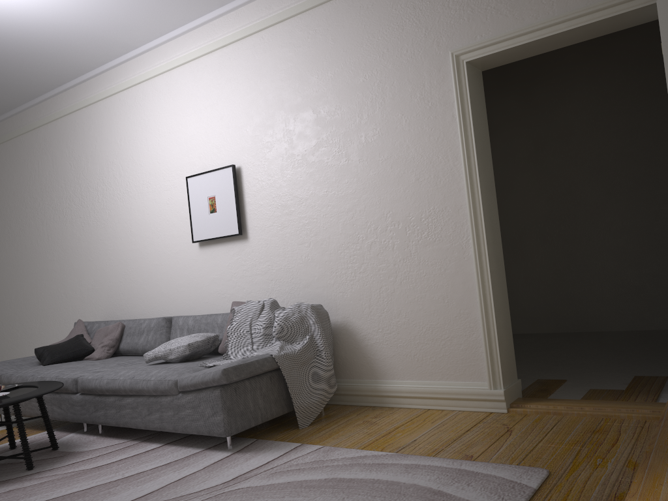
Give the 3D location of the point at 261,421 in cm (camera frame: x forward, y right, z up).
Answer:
(350, -58, -103)

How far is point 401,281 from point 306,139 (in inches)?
51.4

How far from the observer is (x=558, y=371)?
15.1 ft

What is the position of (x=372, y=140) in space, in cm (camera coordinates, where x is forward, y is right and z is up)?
(400, 10, 77)

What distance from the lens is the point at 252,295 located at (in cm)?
468

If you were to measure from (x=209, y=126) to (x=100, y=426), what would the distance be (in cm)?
250

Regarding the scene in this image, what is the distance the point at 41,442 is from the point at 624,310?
5.60 metres

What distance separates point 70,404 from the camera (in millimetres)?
4128

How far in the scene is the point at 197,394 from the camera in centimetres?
338

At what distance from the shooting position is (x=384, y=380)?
13.2ft

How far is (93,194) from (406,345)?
379 centimetres

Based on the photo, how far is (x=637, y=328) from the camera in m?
6.19

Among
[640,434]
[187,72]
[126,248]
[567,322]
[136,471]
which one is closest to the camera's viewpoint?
[640,434]

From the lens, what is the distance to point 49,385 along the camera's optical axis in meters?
3.70

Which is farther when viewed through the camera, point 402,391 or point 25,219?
point 25,219

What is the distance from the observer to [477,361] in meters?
3.63

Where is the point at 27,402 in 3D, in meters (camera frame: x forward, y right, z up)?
(4.46, -2.55, -1.17)

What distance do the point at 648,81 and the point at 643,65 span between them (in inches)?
6.9

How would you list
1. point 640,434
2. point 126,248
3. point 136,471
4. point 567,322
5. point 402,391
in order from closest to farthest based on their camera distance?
point 640,434, point 136,471, point 402,391, point 126,248, point 567,322

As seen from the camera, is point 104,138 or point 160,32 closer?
point 160,32

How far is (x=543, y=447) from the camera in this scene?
112 inches

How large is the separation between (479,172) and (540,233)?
11.2 feet

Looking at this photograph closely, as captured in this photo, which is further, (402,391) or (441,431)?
(402,391)
